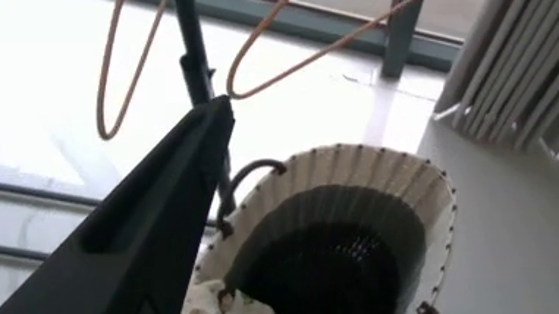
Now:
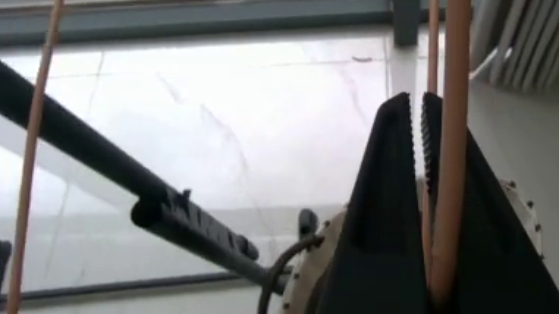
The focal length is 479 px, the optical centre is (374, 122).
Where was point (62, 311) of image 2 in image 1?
[20, 209]
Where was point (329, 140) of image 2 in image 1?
[303, 134]
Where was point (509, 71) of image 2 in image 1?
[468, 120]
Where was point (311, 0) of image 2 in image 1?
[322, 19]
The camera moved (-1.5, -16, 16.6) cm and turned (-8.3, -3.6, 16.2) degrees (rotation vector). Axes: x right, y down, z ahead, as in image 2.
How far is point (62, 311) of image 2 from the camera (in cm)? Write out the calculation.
Match in image 1: (20, 209)
Lens distortion: too large to triangulate
Depth: about 103.9 cm
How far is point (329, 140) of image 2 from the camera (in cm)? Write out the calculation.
Match in image 1: (303, 134)
Lens distortion: small
Corrected for the turn = (303, 134) rotated by (8.3, 3.6, -16.2) degrees = (329, 81)
Disparity in y = 81 - 140 = -59 px
Pixels from centre = 81 - 122 = -41 px
Depth = (focal length * move down - pixels from centre * move ahead) / disparity = (479 * (-16) - (-41) * 16.6) / (-59) = (-7664 - (-680.6)) / (-59) = -6983.4 / (-59) = 118.4 cm
